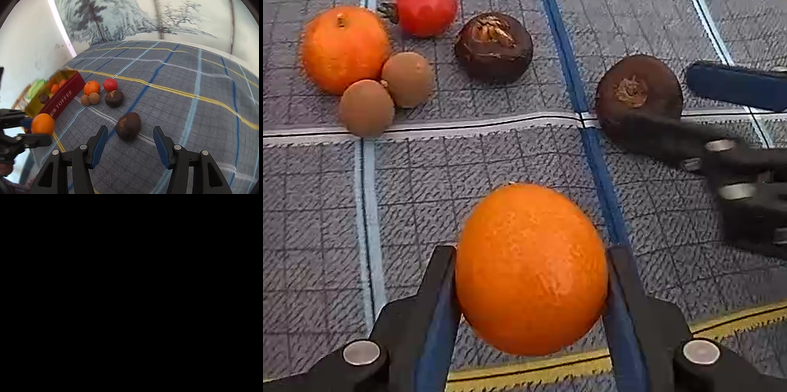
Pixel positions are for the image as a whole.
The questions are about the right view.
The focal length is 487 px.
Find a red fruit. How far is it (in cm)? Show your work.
Pixel: (426, 6)
Edge pixels: (392, 8), (459, 8)
Size in the image = 459 - 392 = 67 px
Real size ≈ 3.3 cm
Depth = focal length * real size / size in the image = 487 * 3.3 / 67 = 24.0 cm
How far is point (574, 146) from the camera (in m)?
0.22
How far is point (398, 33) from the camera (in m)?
0.24
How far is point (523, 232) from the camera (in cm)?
10.2
